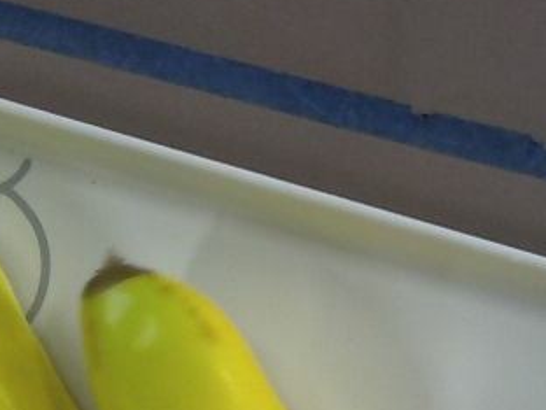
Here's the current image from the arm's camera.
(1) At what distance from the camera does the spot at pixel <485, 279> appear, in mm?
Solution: 195 mm.
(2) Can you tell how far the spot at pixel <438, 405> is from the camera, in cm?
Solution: 19.4 cm.
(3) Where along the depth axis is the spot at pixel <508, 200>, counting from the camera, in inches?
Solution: 7.9 in.
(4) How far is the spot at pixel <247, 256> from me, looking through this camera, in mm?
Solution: 203 mm.
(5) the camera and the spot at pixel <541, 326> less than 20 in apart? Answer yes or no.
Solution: Yes.
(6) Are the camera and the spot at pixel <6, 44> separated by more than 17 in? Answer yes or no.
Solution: No.
